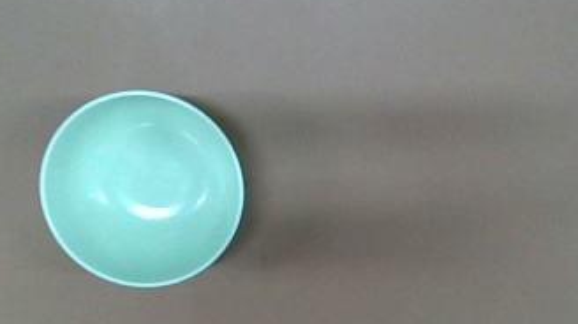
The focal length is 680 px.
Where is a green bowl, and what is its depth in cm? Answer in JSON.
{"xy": [138, 175], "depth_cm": 49.5}
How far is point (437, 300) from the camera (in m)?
0.52
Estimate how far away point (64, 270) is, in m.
0.52
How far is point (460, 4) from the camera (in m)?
0.47
